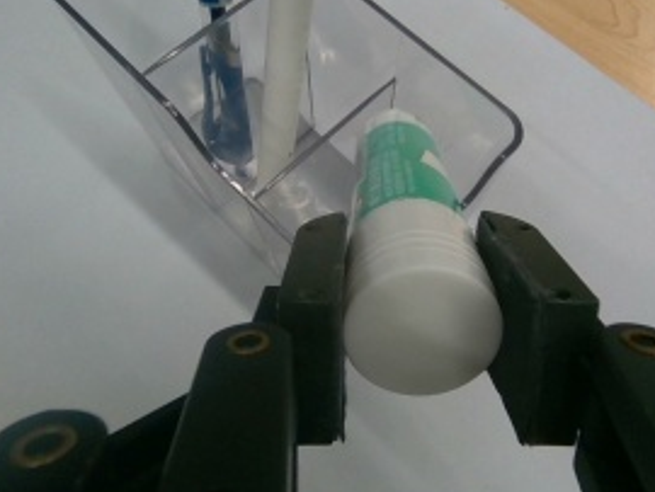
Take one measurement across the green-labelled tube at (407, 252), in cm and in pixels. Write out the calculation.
True span ~ 2.2 cm
Edges: (350, 252), (476, 252)
Span in the image = 476 - 350 = 126 px
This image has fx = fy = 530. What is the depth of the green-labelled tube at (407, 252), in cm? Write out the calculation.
Depth = focal length * true span / span in the image = 530 * 2.2 / 126 = 9.3 cm
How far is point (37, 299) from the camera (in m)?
0.214
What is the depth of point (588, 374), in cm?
7.2
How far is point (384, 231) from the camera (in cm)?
9.3
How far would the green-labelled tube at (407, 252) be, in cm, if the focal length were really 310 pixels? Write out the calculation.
Depth = focal length * true span / span in the image = 310 * 2.2 / 126 = 5.4 cm
